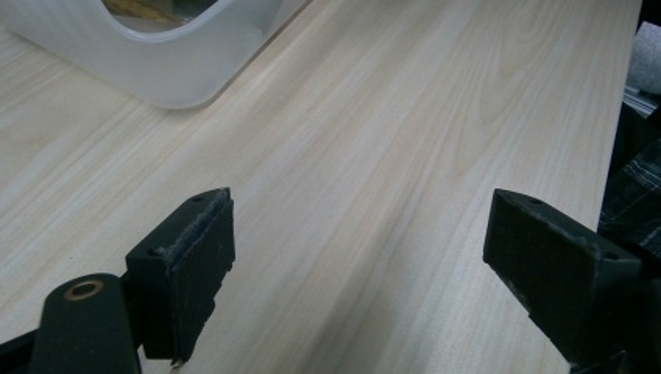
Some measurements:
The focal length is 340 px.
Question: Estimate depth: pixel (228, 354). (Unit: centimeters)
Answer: 12.2 cm

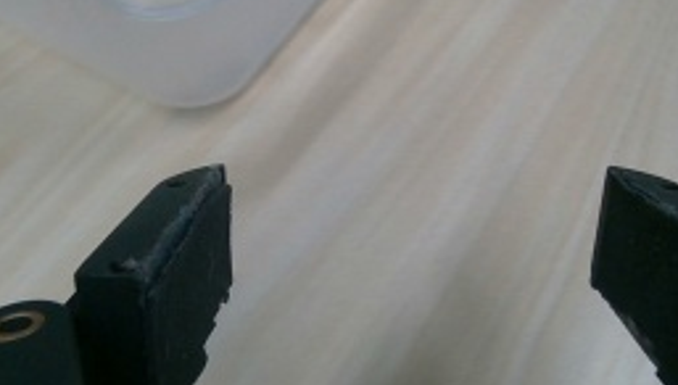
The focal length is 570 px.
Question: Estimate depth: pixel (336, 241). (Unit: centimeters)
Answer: 16.3 cm

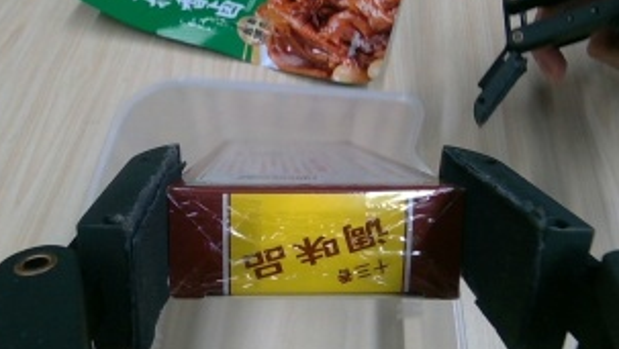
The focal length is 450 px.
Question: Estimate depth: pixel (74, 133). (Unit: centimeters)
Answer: 27.0 cm

